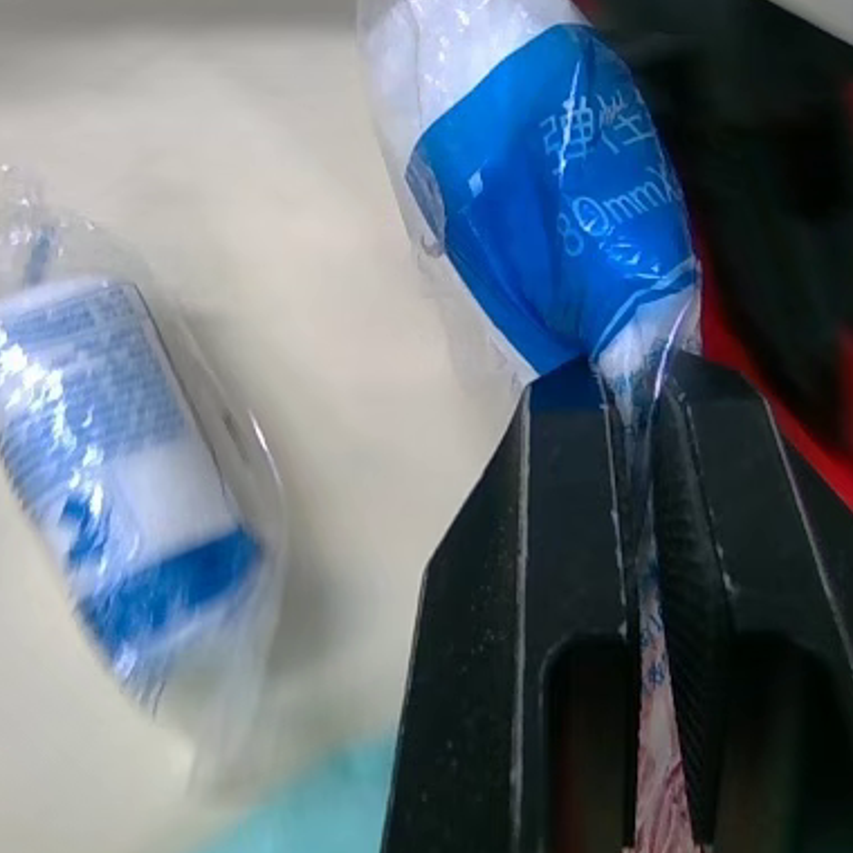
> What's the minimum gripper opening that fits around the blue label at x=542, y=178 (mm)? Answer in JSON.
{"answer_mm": 27}
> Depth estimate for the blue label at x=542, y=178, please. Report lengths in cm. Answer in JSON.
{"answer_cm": 9.6}
